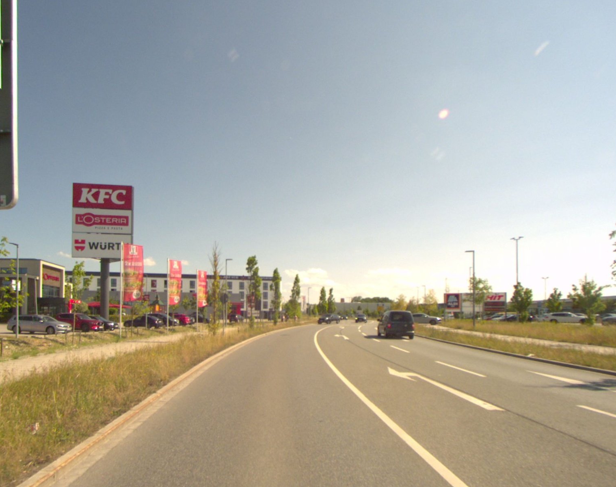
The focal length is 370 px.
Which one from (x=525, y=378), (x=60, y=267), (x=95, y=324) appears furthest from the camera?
(x=60, y=267)

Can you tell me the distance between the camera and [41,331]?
23.9 metres

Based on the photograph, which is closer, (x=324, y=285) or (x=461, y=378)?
(x=461, y=378)

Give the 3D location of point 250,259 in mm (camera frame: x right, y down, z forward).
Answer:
(-4976, 1341, 30602)

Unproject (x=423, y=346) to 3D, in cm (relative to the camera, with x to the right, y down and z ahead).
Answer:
(580, 535, 1957)

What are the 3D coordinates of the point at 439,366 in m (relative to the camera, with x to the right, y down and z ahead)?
(4.04, 3.88, 11.83)

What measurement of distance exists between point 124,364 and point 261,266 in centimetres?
2250

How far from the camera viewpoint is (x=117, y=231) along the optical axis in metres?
49.8

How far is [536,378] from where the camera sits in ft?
33.7

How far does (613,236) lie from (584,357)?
10917 millimetres

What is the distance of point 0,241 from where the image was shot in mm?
13747

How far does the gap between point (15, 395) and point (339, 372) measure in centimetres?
762

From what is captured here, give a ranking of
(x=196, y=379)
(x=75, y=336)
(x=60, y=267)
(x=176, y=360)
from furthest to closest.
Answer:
(x=60, y=267), (x=75, y=336), (x=176, y=360), (x=196, y=379)

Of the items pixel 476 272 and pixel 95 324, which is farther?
pixel 476 272

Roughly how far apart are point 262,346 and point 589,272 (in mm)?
28857

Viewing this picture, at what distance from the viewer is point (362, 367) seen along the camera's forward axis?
11.1m

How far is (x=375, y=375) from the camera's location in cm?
972

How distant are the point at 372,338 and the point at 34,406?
838 inches

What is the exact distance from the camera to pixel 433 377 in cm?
975

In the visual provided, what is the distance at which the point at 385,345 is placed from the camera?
62.4 feet

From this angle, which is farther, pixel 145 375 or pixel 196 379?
pixel 196 379

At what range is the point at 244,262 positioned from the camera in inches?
1165

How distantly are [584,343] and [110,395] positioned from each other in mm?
22565
